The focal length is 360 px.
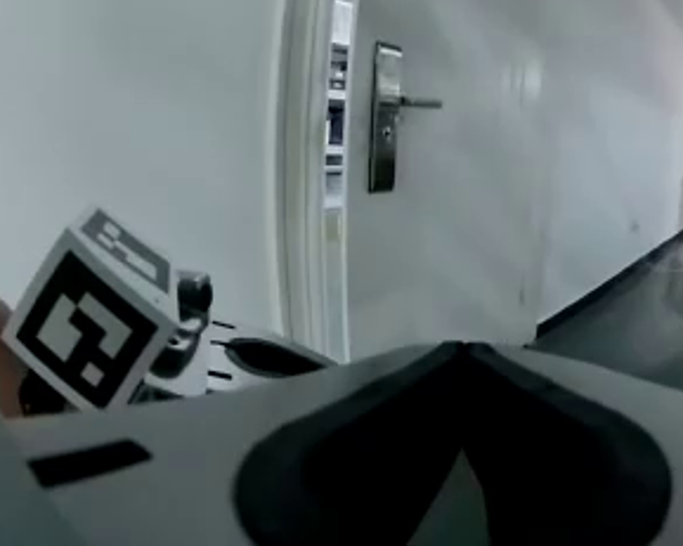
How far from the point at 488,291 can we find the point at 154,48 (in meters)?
1.179

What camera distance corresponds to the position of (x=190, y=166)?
0.745 m

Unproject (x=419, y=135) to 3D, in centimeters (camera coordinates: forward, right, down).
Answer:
(81.7, 18.0, -33.4)

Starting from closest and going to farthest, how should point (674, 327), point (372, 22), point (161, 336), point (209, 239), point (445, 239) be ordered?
point (161, 336)
point (372, 22)
point (209, 239)
point (445, 239)
point (674, 327)

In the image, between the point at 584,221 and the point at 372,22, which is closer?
the point at 372,22

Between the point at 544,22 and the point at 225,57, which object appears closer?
the point at 225,57

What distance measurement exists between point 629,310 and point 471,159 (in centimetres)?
153.5

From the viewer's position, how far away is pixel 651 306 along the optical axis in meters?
1.611

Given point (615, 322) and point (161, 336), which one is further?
point (615, 322)

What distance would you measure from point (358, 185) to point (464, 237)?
42.9 centimetres

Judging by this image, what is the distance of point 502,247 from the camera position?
1166mm

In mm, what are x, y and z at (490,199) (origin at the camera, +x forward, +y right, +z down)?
(1047, 466, -224)

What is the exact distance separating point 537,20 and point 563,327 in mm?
1473

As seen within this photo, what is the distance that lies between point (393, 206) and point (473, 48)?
0.512m

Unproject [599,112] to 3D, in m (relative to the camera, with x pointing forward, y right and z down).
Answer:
(1.247, 1.190, -0.728)

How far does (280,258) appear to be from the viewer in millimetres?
875

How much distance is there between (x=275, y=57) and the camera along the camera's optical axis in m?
0.705

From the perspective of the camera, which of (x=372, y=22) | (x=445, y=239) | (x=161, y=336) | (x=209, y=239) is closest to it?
(x=161, y=336)

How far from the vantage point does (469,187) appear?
97.2cm

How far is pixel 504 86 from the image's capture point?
90.7cm

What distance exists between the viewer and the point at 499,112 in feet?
3.073

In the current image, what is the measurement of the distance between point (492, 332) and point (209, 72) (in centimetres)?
123.4

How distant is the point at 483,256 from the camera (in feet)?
3.676
